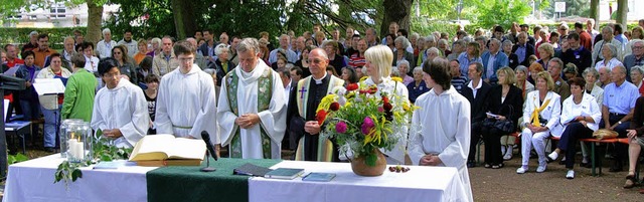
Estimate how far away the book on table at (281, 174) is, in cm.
512.5
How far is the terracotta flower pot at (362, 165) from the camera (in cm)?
505.1
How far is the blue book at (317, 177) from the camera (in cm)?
499.2
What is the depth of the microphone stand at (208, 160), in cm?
538.9
